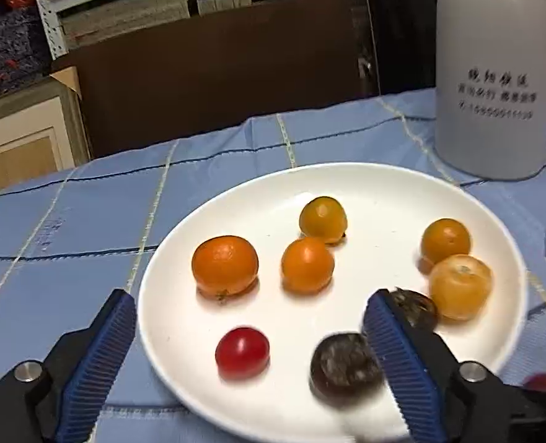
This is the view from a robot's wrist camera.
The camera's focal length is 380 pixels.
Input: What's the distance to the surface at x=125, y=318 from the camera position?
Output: I'd say 103 mm.
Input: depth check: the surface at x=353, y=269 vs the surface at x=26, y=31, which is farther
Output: The surface at x=26, y=31.
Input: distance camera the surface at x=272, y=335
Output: It's 239 mm away.
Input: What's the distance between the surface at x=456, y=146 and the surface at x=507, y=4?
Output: It comes to 162 mm.
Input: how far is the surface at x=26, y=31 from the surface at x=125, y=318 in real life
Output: Somewhere around 1274 mm.
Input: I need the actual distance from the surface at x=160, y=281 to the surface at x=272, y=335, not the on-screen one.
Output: My estimate is 87 mm.
